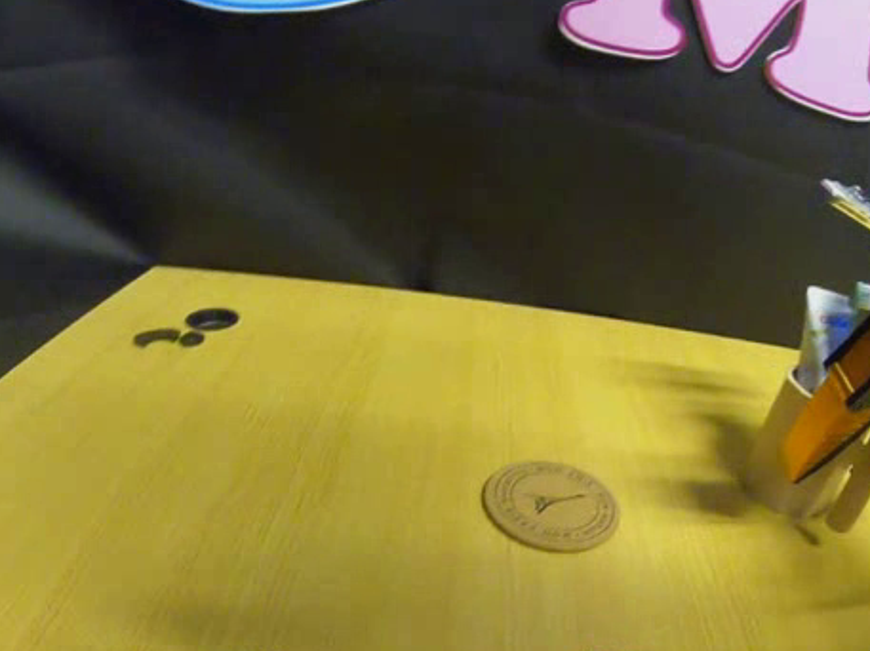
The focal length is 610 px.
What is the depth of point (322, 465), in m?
0.380
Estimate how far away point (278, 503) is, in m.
0.342
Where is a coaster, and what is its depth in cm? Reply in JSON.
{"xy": [551, 505], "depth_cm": 36.7}
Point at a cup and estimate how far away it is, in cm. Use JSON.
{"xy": [766, 453], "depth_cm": 39.6}
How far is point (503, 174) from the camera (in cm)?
56.9
